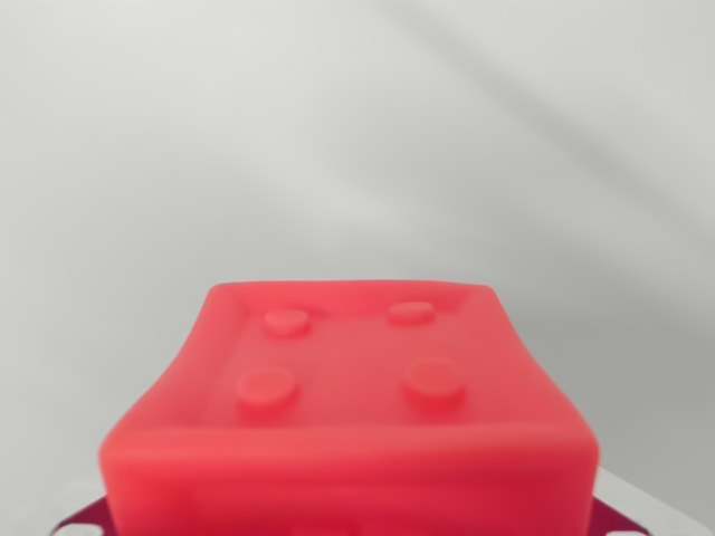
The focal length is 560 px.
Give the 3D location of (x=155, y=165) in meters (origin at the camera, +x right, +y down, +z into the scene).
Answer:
(-0.077, -0.038, 0.207)

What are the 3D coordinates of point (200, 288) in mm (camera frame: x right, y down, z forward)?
(-64, 7, 220)

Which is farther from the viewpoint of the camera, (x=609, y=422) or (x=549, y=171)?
(x=609, y=422)

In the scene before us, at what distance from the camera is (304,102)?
0.201m

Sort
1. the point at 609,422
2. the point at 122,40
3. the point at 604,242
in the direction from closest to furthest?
the point at 122,40
the point at 604,242
the point at 609,422

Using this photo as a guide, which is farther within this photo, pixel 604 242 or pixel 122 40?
pixel 604 242

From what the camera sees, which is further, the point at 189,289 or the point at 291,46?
the point at 189,289

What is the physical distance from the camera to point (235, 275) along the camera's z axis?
21.8 cm

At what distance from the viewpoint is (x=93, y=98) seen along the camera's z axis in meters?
0.200

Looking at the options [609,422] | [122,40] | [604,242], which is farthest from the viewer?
[609,422]

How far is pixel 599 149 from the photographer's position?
0.677 ft

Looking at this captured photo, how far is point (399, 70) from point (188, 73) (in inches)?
2.90

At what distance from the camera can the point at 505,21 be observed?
194 millimetres

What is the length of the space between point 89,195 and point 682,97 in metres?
0.216

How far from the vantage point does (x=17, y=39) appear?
195 mm

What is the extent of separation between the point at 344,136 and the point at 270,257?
53mm

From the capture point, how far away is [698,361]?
0.229 metres

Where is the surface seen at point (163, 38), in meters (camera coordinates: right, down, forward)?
(-0.069, -0.079, 0.195)

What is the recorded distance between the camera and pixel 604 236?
215 millimetres

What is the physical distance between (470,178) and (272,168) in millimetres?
73

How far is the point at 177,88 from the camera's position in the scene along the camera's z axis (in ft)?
0.654

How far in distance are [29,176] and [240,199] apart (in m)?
0.076

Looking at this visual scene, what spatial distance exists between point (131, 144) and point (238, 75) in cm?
4.6
